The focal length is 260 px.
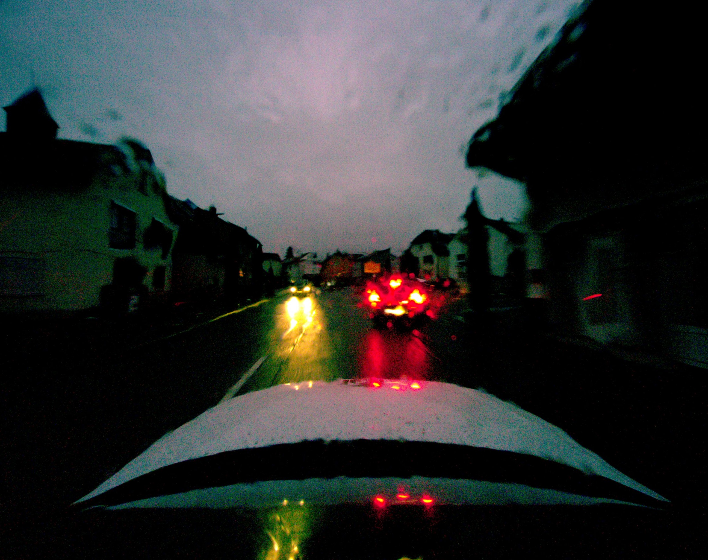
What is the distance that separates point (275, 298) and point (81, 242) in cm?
1279

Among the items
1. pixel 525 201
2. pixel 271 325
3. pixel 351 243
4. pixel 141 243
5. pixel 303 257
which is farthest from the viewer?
pixel 303 257

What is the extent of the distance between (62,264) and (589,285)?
17510 mm

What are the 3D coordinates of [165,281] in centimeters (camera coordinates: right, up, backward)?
(-1273, -20, -1747)

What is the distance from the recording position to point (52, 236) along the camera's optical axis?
419 inches

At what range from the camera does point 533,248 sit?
6.66 m

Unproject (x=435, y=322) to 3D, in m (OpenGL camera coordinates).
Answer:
(2.56, -1.43, -8.81)

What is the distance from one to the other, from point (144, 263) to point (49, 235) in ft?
14.7

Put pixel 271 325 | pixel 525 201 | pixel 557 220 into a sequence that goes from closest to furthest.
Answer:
pixel 557 220, pixel 525 201, pixel 271 325

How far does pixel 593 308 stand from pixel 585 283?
20.3 inches

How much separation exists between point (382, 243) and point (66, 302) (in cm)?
2631

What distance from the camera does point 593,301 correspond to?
207 inches

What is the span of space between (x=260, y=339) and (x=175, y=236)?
16.7 meters

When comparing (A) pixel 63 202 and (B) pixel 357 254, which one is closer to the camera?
(A) pixel 63 202

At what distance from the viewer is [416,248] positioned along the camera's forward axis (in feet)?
168

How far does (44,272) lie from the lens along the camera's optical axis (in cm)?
1056

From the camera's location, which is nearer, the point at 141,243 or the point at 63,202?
the point at 63,202

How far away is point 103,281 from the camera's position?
11879 millimetres

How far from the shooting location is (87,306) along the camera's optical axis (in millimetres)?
11034

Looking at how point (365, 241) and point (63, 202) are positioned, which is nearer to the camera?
point (63, 202)

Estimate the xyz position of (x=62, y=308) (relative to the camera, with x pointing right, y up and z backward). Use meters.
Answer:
(-11.96, -1.19, -10.70)

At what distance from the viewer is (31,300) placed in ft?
34.1

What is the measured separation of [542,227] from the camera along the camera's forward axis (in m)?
6.33
